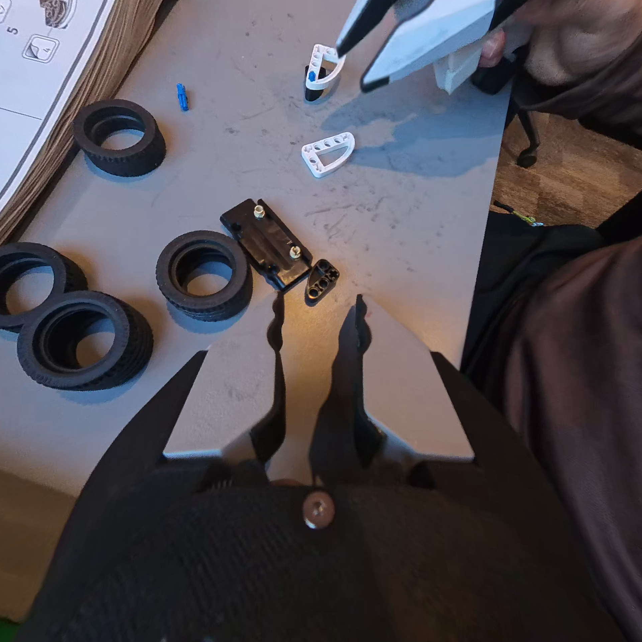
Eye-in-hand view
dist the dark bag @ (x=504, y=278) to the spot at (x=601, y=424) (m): 0.16
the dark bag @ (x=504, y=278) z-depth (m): 0.28
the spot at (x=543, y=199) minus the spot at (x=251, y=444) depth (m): 1.06
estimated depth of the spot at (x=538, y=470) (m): 0.06
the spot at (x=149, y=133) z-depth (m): 0.15
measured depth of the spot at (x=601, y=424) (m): 0.16
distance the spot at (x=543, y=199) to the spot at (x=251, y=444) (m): 1.52
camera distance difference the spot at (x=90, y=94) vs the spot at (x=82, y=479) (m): 0.04
